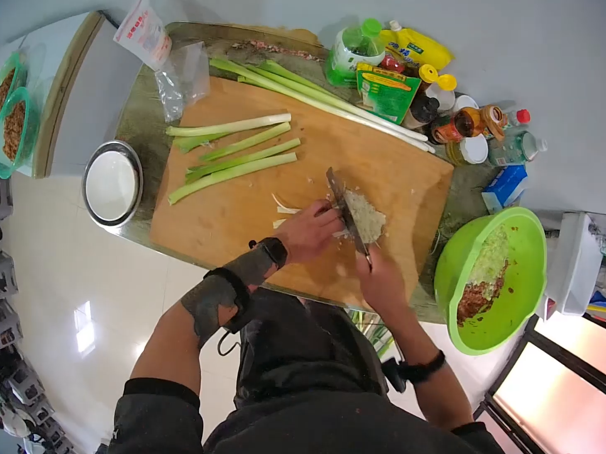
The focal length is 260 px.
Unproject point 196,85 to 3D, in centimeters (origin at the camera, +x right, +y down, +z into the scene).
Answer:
(-24.4, -32.0, 48.3)

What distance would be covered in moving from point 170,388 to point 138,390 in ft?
0.133

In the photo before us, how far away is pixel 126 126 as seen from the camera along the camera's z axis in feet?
1.658

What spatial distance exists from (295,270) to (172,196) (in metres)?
0.316

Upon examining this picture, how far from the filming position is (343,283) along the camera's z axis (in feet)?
1.882

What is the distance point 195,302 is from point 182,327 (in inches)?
1.66

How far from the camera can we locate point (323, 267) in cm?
55.1

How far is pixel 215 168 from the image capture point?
0.506 meters

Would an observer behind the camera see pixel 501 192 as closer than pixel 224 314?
No

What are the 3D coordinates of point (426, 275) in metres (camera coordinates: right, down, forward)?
(0.318, 0.127, 0.598)

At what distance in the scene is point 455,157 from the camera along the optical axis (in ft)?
1.776

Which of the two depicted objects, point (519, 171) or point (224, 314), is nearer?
point (224, 314)

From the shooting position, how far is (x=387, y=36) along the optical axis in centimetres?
36.8

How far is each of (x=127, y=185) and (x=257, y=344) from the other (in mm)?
473

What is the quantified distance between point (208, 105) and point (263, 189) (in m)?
0.229

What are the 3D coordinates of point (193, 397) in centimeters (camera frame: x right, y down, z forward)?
(-11.7, 18.3, 21.0)

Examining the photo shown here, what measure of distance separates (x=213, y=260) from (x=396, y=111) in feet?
1.679

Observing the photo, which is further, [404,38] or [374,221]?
[374,221]

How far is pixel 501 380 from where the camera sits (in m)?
1.508

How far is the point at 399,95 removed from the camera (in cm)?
43.3

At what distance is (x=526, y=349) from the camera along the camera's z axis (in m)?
1.456
